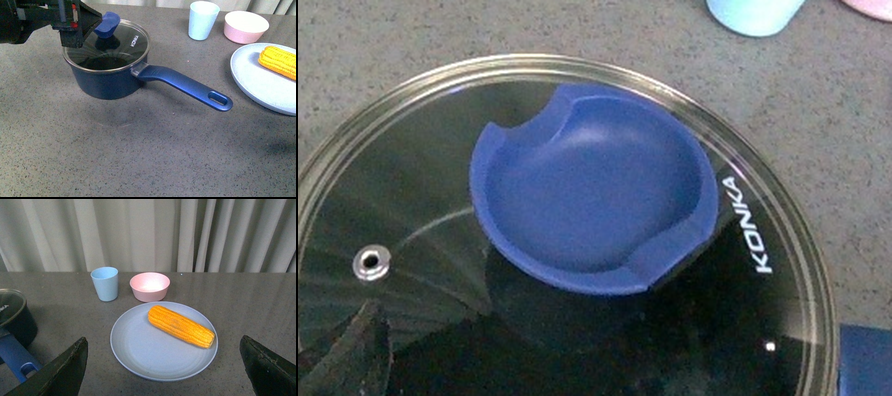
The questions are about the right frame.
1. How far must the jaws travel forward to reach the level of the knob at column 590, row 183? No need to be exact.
About 7 cm, forward only.
